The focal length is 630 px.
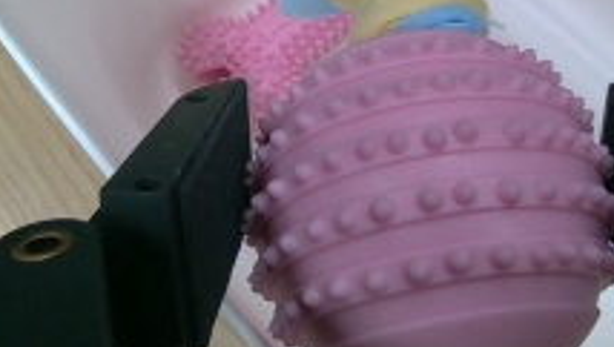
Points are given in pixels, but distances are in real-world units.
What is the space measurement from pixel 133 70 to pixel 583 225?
0.655ft

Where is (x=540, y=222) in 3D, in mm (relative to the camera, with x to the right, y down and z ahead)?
(28, 6, 72)

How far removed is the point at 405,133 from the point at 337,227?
0.014 meters

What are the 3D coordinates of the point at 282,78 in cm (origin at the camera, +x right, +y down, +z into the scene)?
(-0.9, -3.7, 24.1)

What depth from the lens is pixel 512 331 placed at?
0.229 ft

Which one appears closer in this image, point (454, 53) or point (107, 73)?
point (454, 53)

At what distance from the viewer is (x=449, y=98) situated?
7.5cm

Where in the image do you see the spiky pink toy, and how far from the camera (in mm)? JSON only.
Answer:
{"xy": [233, 50], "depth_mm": 247}

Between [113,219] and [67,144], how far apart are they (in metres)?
0.224

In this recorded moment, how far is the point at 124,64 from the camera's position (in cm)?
23.6

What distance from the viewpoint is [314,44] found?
243 mm

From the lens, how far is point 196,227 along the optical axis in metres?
0.077

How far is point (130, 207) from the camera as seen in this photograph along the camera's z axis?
7.1 centimetres

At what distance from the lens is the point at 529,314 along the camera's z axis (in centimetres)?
7.0

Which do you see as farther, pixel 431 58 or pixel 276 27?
pixel 276 27

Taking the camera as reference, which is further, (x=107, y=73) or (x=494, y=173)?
(x=107, y=73)

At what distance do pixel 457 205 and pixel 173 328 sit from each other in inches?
1.38

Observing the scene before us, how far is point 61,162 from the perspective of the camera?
278 millimetres
